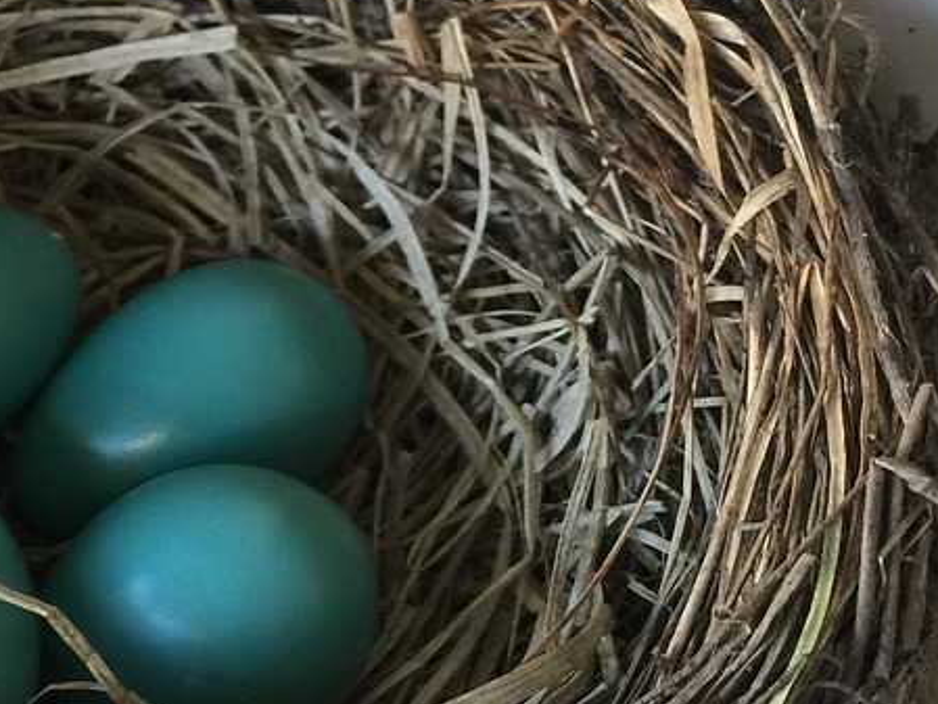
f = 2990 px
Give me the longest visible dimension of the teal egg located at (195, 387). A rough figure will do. Roughly 0.03 metres
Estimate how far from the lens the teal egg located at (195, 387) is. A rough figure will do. Roughly 0.23 metres
